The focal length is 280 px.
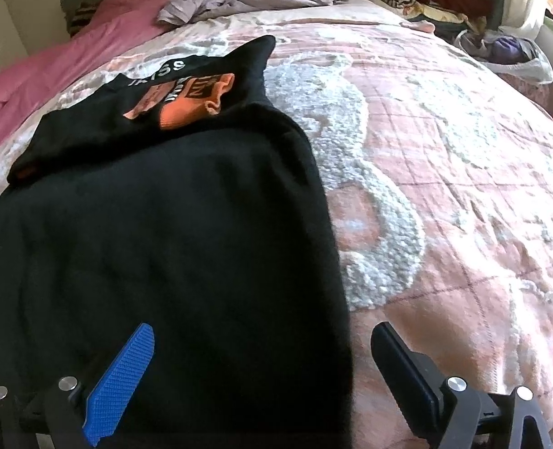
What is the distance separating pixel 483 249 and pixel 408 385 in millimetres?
104

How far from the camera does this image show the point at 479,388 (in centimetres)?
8.2

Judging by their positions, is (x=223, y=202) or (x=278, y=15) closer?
(x=223, y=202)

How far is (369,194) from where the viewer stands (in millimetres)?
160

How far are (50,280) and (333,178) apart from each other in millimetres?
212

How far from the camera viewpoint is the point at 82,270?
0.151 metres

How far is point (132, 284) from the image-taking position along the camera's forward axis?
142mm

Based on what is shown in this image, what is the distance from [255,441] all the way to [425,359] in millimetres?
77

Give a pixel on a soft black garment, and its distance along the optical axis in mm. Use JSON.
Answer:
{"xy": [156, 258], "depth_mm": 149}

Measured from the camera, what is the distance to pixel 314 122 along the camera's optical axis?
208mm

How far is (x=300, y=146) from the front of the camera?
170 mm

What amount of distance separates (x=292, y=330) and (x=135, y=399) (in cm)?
8.7

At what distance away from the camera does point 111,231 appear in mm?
163

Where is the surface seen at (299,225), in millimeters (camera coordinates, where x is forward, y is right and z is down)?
(142, 12, 0)

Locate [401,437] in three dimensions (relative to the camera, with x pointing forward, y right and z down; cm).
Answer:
(8.2, 5.4, 8.7)

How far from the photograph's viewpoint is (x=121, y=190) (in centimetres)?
18.6

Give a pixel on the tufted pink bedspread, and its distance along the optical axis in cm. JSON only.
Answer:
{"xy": [469, 222], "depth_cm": 14.1}

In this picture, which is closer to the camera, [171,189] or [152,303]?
[152,303]

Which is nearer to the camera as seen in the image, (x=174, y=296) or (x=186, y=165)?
(x=174, y=296)
